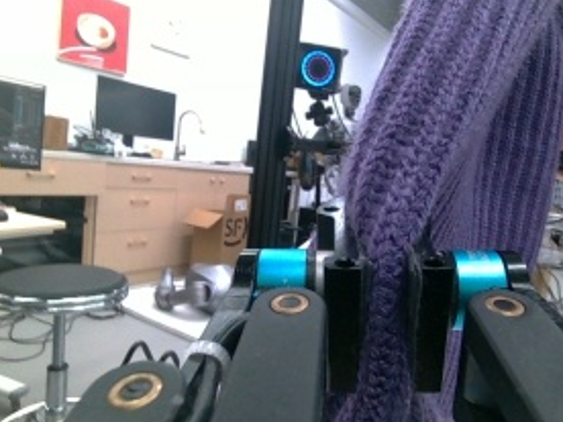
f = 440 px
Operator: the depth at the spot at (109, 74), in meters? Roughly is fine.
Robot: The spot at (109, 74) sits about 3.3 m away.
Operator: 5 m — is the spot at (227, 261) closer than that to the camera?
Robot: yes
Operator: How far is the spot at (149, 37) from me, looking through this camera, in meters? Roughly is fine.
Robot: Depth: 3.5 m.
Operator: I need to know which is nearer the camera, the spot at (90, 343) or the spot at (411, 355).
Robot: The spot at (411, 355) is nearer.
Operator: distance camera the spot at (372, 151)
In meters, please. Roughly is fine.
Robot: Depth: 0.1 m.
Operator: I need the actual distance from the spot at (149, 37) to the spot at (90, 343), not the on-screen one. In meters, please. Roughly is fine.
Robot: About 2.4 m, straight-line.
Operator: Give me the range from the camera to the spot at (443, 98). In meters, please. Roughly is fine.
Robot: 0.1 m.
